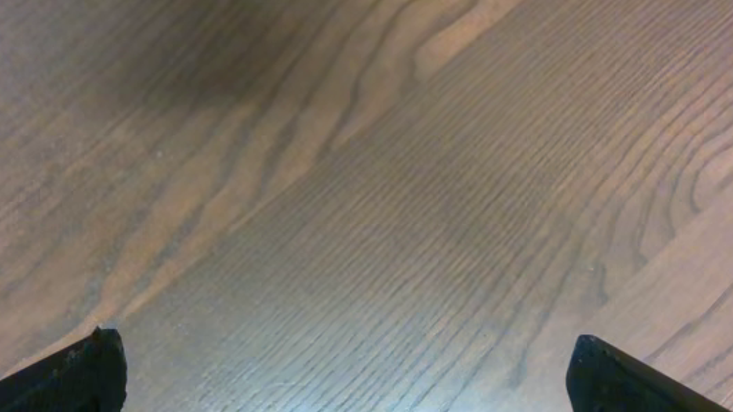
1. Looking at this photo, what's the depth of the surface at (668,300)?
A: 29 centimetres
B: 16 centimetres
A: 29 centimetres
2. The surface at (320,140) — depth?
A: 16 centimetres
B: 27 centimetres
B: 27 centimetres
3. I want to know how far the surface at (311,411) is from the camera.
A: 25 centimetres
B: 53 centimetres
A: 25 centimetres
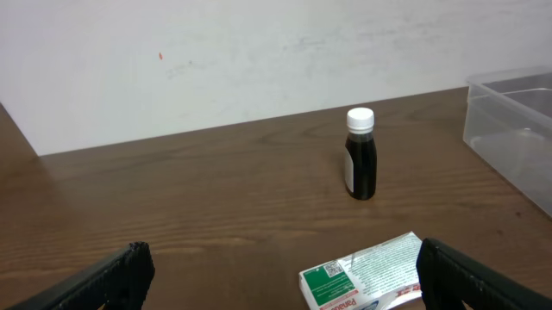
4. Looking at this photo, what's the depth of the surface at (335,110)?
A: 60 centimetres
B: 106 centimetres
A: 60 centimetres
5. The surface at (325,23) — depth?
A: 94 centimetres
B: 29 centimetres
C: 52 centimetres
C: 52 centimetres
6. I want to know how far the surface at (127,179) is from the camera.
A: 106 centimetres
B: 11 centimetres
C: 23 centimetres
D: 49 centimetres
D: 49 centimetres
